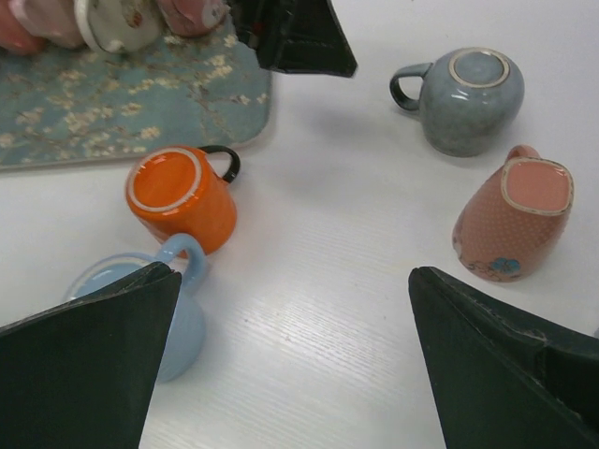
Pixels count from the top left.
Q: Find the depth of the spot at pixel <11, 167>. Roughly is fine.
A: The camera is 0.51 m from the spot at pixel <11, 167>.
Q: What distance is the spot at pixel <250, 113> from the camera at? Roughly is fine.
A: I'd estimate 0.49 m.
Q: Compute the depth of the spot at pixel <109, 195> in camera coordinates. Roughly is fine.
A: The depth is 0.47 m.
